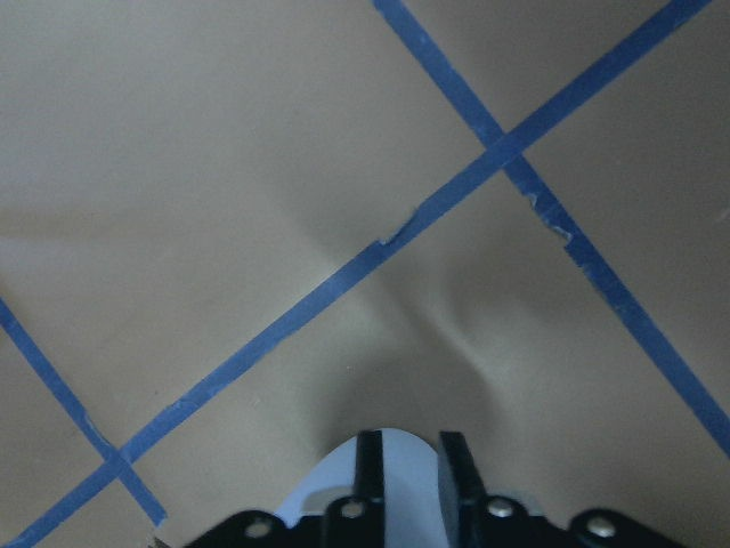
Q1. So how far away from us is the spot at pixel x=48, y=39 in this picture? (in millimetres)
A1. Roughly 247 millimetres from the viewpoint.

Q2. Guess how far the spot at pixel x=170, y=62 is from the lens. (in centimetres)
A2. Roughly 23.8 centimetres.

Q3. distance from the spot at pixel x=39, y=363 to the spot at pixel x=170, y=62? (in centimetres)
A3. They're about 16.3 centimetres apart.

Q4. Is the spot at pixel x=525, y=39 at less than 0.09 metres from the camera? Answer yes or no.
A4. no

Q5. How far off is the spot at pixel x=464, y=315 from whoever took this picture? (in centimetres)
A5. Depth: 22.7 centimetres.

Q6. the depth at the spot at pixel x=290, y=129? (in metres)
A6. Its depth is about 0.232 metres.

